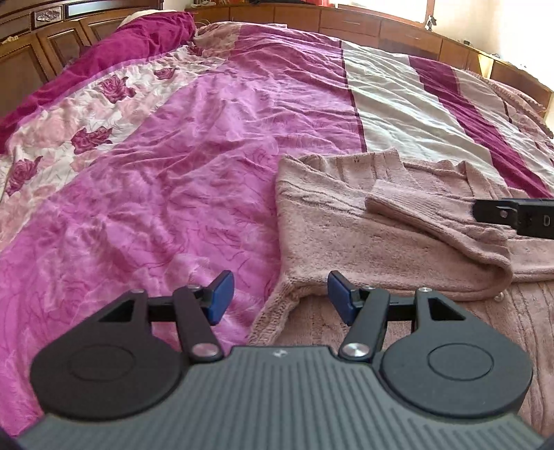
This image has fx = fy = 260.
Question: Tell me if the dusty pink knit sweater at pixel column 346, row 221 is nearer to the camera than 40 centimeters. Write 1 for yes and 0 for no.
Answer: 1

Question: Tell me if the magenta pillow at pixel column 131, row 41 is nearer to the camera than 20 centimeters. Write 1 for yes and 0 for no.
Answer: 0

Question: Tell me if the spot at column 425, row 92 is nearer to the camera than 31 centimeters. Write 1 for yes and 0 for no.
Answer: 0

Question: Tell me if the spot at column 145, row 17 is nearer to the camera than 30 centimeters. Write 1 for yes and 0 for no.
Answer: 0

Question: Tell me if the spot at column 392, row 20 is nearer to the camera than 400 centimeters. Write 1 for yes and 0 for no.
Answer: 1

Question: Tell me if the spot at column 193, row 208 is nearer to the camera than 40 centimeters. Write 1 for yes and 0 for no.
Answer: 1

